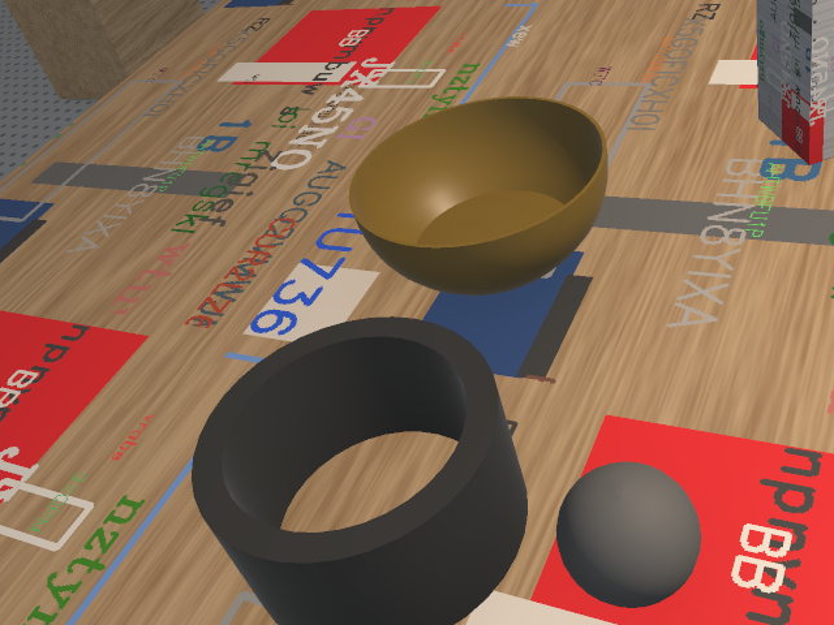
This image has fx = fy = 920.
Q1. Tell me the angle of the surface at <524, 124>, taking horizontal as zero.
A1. around 79 deg

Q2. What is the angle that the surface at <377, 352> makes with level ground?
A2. around 90 deg

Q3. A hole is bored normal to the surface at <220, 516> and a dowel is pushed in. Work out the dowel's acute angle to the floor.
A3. around 90 deg

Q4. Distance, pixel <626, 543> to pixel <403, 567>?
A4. around 60 millimetres

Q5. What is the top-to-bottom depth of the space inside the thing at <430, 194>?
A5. around 38 millimetres

